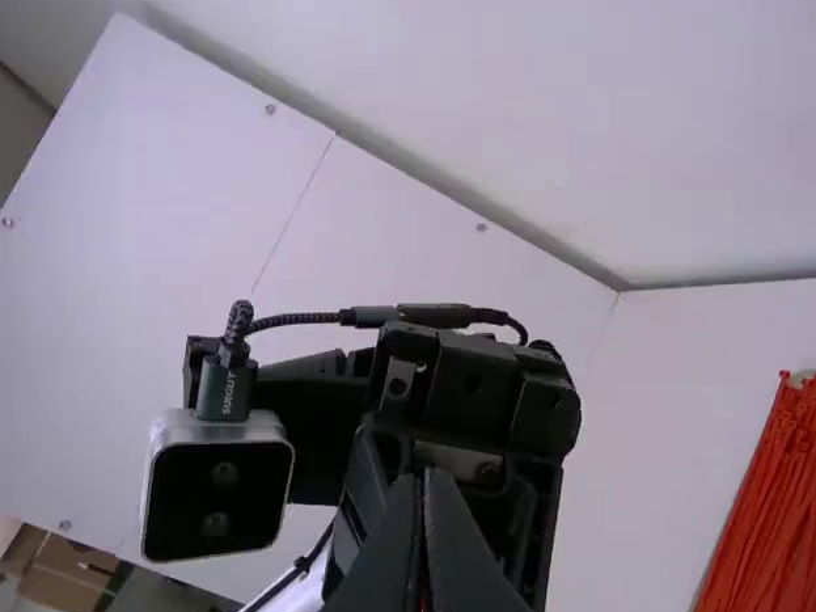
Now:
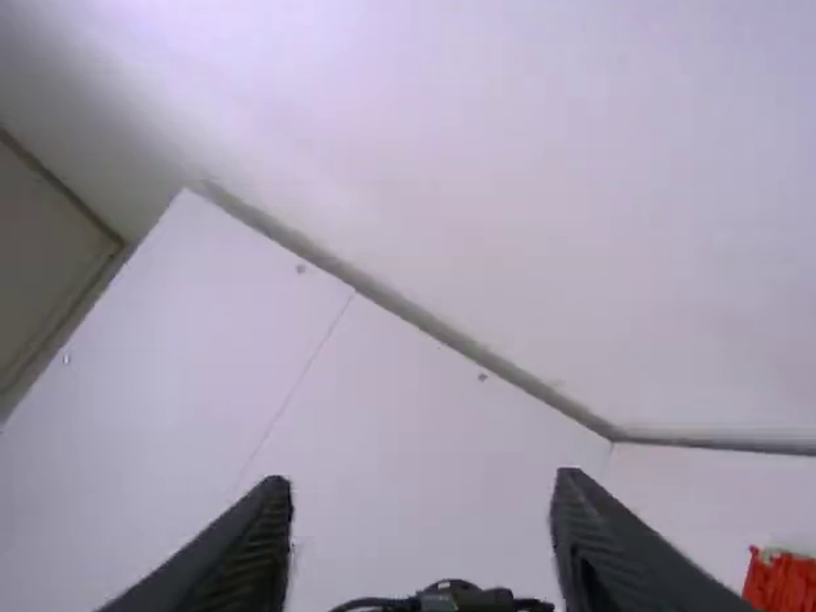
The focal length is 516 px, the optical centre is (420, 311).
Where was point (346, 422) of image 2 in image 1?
[335, 279]
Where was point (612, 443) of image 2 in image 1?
[618, 293]
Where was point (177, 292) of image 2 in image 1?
[128, 139]
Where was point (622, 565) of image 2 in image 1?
on the gripper
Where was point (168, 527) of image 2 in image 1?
[153, 395]
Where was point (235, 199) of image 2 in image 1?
[183, 26]
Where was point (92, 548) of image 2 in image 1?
[75, 420]
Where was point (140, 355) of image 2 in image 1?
[95, 213]
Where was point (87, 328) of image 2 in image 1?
[25, 183]
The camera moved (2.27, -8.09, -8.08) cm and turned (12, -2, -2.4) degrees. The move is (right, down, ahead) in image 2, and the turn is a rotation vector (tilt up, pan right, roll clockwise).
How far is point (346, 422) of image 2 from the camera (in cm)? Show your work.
In image 1: (335, 279)
Lens distortion: small
With the camera's turn undone = (335, 279) rotated by (-12, 2, 2.4) degrees = (352, 384)
Parallax in y = 384 − 422 = -38 px
Pixels from centre = 384 − 311 = 73 px
Depth = (focal length × move down − pixels from centre × move ahead) / parallax = (516 × (-8.09) − 73 × (-8.08)) / (-38) = (-4174.44 − (-589.84)) / (-38) = -3584.6 / (-38) = 94.3 cm
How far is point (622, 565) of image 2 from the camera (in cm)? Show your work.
In image 1: it moves with the camera, so can't triangulate
Depth by eye ≈ 6.6 cm
